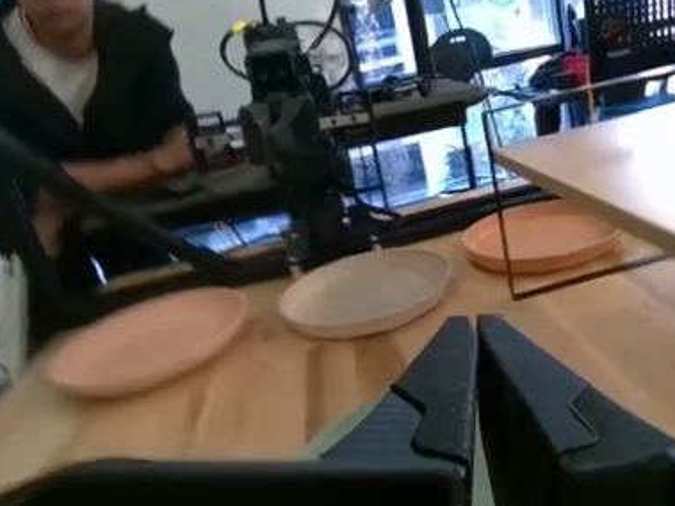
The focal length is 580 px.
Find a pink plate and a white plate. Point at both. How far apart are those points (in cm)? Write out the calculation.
Pink plate: at (150, 342), depth ≈ 63.1 cm
White plate: at (371, 291), depth ≈ 64.5 cm
Gap in the image plane ≈ 24.8 cm
Depth gap = 64.5 − 63.1 = 1.4 cm
Distance = √(gap in the image plane² + depth gap²) = √(24.8² + 1.4²) = 24.8 cm
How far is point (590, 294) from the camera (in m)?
0.534
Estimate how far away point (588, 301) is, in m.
0.524
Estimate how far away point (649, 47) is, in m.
2.230
